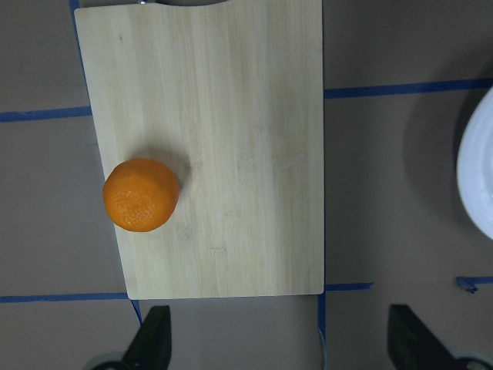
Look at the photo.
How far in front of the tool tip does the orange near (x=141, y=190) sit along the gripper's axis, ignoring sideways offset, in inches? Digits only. 6.9
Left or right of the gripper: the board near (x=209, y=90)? left
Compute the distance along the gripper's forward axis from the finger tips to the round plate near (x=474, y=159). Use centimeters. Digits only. 21.3
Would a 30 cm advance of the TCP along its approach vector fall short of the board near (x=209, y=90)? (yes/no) no
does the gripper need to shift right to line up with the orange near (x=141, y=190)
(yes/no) no
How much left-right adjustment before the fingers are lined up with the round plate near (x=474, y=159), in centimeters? 21.7 right
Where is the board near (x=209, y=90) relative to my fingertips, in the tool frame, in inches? 2.1 left, then 5.2 up, then 8.8 forward
